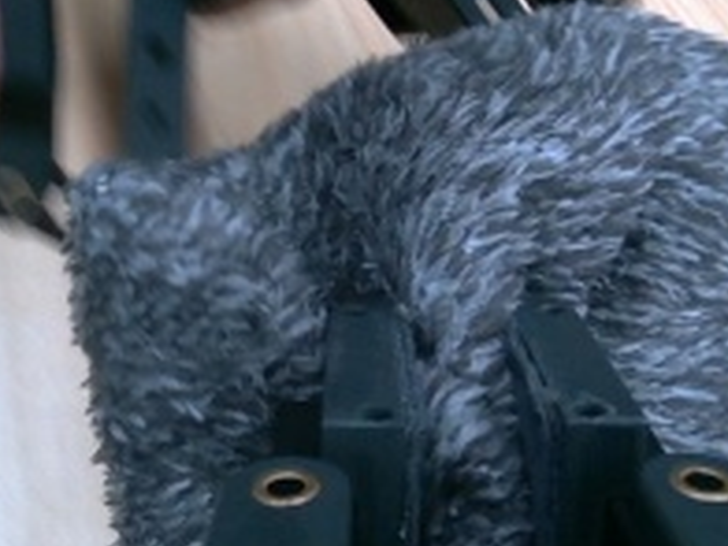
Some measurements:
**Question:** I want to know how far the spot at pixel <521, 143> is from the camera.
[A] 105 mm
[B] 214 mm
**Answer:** A

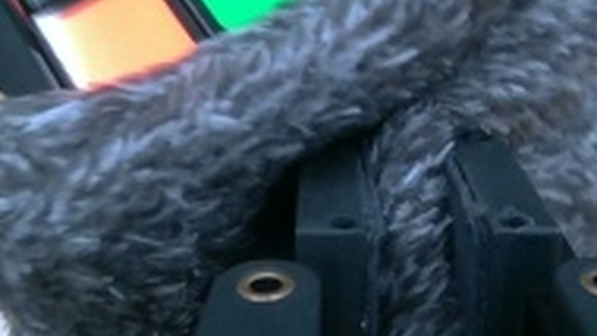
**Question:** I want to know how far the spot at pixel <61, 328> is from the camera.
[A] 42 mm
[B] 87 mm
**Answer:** B

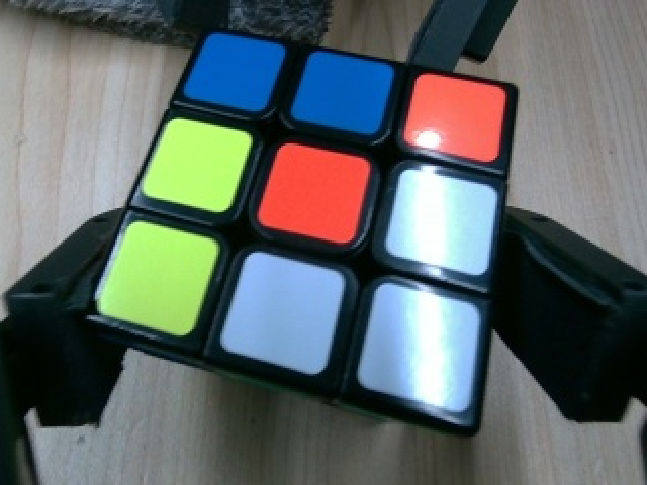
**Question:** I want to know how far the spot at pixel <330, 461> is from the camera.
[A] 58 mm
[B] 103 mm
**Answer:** B

